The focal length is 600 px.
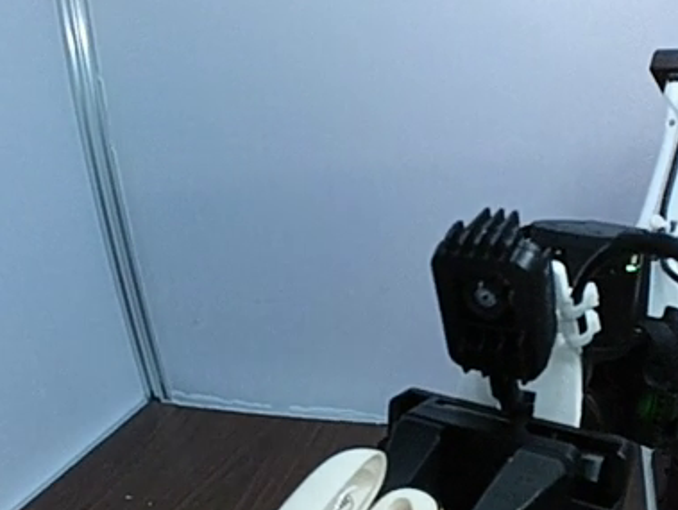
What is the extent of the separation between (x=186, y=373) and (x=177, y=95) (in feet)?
1.427

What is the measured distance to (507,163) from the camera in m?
0.667

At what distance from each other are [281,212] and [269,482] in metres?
0.345

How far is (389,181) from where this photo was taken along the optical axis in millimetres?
725

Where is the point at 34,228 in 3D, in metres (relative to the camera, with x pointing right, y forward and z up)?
(-0.412, 0.747, 0.039)

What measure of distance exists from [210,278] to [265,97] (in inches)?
10.96

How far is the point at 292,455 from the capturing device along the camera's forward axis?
71.2 centimetres

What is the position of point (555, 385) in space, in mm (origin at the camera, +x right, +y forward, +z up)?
(80, 209, -47)

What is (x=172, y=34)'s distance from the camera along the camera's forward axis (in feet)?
2.528

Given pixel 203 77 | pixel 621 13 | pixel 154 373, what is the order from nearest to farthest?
pixel 621 13 < pixel 203 77 < pixel 154 373

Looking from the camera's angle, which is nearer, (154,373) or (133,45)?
(133,45)

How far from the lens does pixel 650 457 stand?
58.1 centimetres

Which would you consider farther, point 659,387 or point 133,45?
point 133,45

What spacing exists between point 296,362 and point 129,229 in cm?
32.8

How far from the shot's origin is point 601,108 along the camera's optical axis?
2.002 ft

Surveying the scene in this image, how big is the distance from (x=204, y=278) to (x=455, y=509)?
70.1 cm

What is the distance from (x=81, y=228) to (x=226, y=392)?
33.8 centimetres

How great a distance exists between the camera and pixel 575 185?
2.117 feet

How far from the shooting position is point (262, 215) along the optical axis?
0.801m

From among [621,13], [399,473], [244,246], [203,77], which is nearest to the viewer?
[399,473]

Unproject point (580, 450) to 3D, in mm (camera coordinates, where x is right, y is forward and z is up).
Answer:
(88, 199, -69)

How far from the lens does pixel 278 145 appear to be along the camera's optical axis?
0.763 metres

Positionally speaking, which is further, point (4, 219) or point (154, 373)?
point (154, 373)
